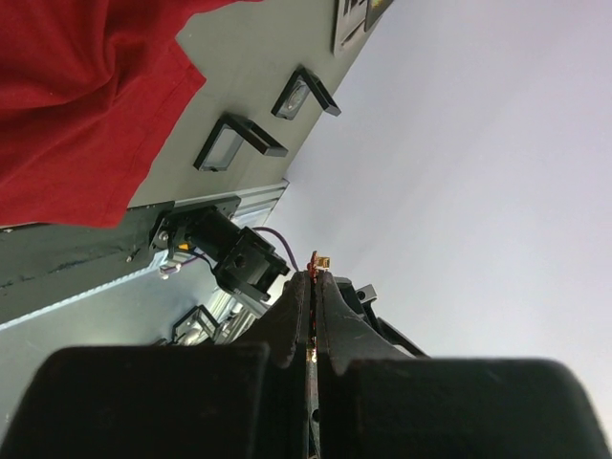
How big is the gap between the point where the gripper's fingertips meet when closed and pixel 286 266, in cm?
37.8

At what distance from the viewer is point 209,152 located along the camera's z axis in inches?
18.22

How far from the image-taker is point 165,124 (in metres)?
0.372

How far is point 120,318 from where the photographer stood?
1.855 ft

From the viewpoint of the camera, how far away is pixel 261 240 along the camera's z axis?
525mm

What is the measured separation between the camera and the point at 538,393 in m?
0.031

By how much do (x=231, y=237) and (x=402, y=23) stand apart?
51.5 cm

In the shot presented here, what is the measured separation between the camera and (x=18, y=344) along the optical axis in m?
0.397

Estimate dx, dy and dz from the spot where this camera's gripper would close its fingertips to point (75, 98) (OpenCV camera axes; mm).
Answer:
(-170, -113, 115)

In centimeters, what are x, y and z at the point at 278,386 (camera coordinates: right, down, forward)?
(-0.4, 1.9, 4.5)

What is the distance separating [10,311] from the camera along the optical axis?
1.158 ft

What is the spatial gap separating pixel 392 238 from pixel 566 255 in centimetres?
31.9

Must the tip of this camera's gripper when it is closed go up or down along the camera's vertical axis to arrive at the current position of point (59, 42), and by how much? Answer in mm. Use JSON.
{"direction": "up", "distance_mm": 137}

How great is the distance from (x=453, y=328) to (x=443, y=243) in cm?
18.6

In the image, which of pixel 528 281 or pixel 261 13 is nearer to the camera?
pixel 261 13

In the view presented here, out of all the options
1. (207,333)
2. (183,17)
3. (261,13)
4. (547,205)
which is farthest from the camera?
(207,333)

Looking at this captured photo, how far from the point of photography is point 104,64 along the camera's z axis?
0.262 m

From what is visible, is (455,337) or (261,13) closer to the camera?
(261,13)

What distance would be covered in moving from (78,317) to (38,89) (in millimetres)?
325

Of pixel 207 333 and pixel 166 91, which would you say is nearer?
pixel 166 91

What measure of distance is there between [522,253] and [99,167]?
0.706 m

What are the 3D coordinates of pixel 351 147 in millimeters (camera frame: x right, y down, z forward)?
(84, -170, 772)

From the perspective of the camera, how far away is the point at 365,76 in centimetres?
73.3

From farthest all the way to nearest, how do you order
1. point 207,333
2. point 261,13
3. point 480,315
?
1. point 207,333
2. point 480,315
3. point 261,13

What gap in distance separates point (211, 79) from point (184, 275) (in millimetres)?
389

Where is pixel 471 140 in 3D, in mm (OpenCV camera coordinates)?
(301, -168, 695)

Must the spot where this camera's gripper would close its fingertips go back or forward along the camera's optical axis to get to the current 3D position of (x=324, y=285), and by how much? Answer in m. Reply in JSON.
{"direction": "back", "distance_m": 0.028}
